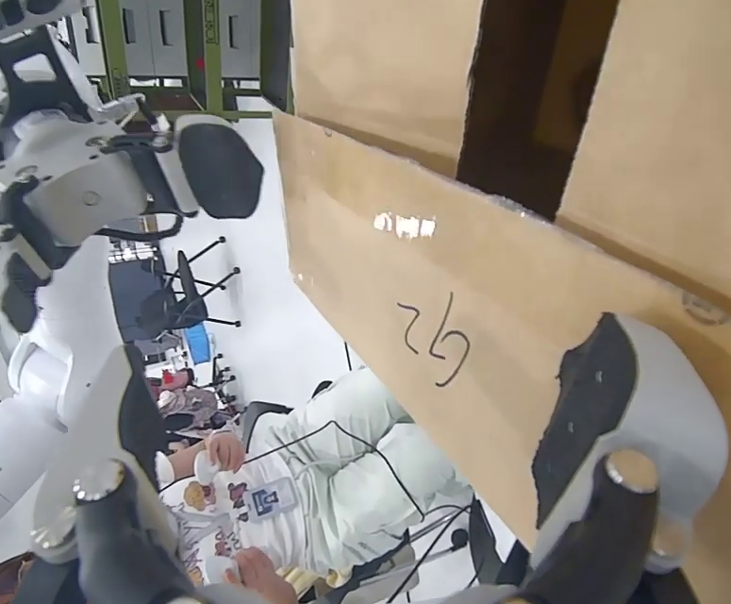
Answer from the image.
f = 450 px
Can you tell if the spot at <701, 465> is closer to the camera than the spot at <314, 166>? (yes/no)
Yes
I'd like the distance from the camera to the spot at <573, 473>. No need to be exact.
8 centimetres
Which is further off, the spot at <61, 477> or the spot at <211, 457>?
The spot at <211, 457>
What's the z-distance of the spot at <540, 473> from the camera? No need to be exact.
9 centimetres
What depth would a depth sensor at the camera report for the spot at <108, 494>? No need to be exact.
8 centimetres
Not the pixel distance, the real one: how far is the spot at <540, 473> from the spot at <61, 477>? No need to be exact.
9 centimetres
